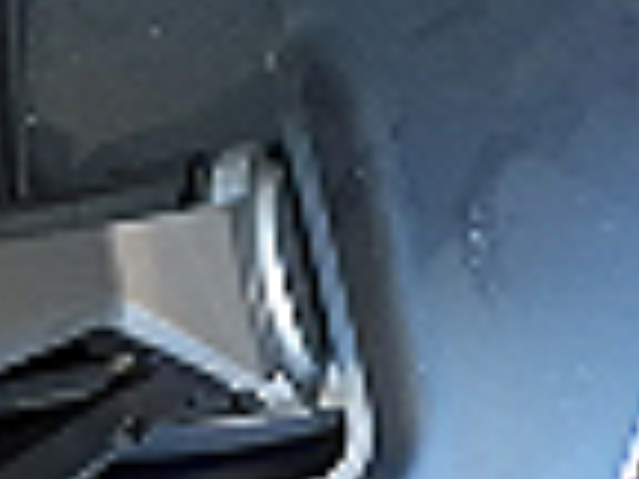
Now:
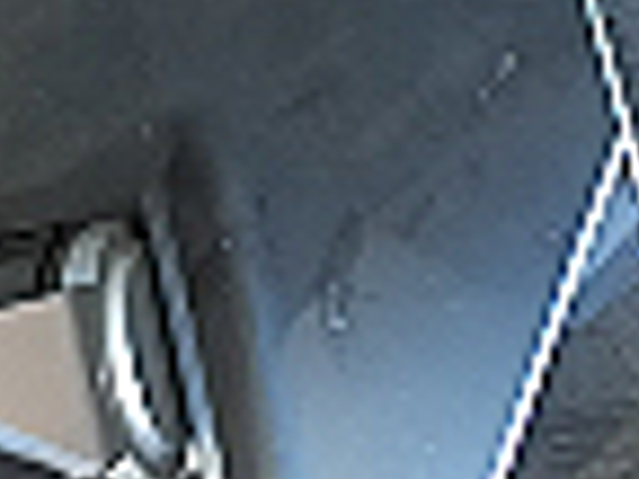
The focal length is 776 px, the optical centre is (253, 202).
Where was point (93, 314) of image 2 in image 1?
[245, 226]
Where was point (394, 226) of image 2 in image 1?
[540, 147]
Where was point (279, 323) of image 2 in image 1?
[419, 250]
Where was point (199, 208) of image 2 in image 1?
[332, 134]
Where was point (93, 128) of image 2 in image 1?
[214, 61]
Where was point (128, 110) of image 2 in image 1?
[250, 42]
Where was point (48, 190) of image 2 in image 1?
[170, 125]
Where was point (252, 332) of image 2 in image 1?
[390, 259]
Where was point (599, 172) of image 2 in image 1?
out of view
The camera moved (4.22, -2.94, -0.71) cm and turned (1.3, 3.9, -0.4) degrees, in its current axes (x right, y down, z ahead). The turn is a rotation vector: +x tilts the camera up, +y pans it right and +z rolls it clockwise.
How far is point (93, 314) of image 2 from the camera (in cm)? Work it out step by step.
Same point in image 1: (245, 226)
Lens distortion: small
Corrected for the turn = (245, 226) rotated by (-1.3, -3.9, 0.4) degrees = (192, 244)
Disparity in x = 192 - 93 = 99 px
Pixels from centre = 192 - 253 = -61 px
Depth = (focal length * move right - pixels from centre * move ahead) / disparity = (776 * 4.22 - (-61) * (-0.71)) / 99 = (3274.72 - 43.31) / 99 = 3231.41 / 99 = 32.6 cm
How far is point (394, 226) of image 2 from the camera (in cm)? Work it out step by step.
Same point in image 1: (540, 147)
Lens distortion: small
Corrected for the turn = (540, 147) rotated by (-1.3, -3.9, 0.4) degrees = (481, 167)
Disparity in x = 481 - 394 = 87 px
Pixels from centre = 481 - 253 = 228 px
Depth = (focal length * move right - pixels from centre * move ahead) / disparity = (776 * 4.22 - 228 * (-0.71)) / 87 = (3274.72 - (-161.88)) / 87 = 3436.6 / 87 = 39.5 cm
